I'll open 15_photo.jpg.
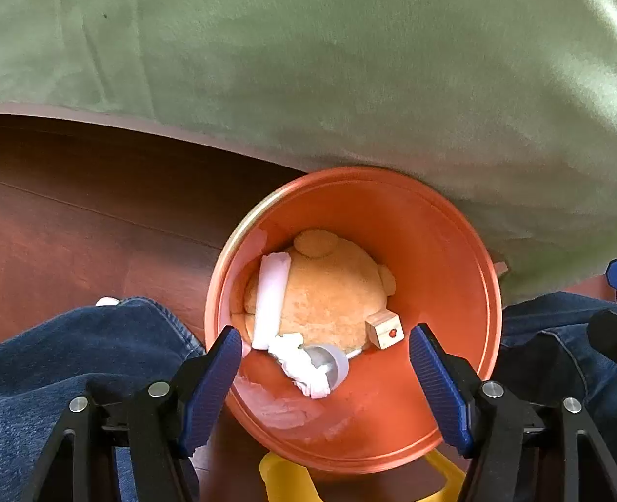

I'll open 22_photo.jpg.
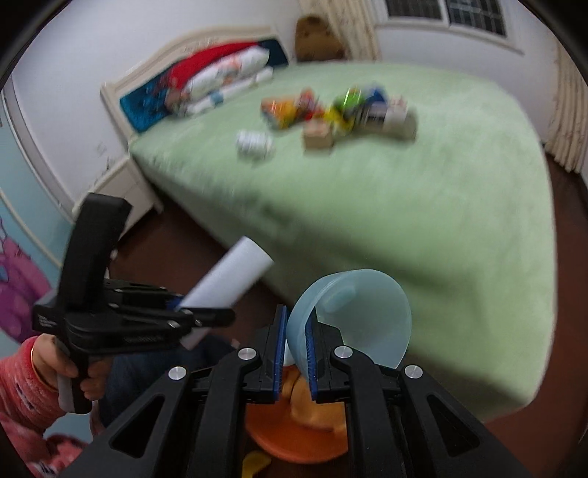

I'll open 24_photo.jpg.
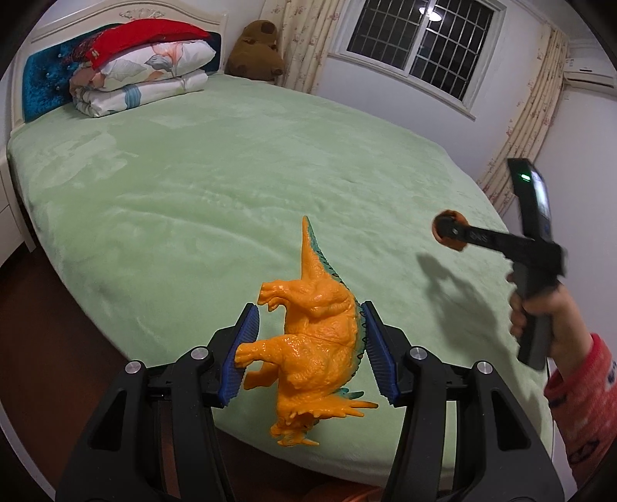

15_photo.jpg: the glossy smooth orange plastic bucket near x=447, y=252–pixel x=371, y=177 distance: 10.7 cm.
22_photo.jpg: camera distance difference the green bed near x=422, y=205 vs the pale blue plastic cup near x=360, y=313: 4.1 cm.
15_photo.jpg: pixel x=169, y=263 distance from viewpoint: 44.2 cm.
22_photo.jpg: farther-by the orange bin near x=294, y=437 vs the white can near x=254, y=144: 5.4 cm.
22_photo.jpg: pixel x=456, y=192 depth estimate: 17.8 cm.
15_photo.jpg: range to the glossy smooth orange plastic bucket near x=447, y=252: 26.1 cm.
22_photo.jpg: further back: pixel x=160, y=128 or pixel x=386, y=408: Pixel x=160, y=128.
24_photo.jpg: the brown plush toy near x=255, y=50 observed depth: 153.2 cm.
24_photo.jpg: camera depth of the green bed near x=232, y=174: 35.7 cm.
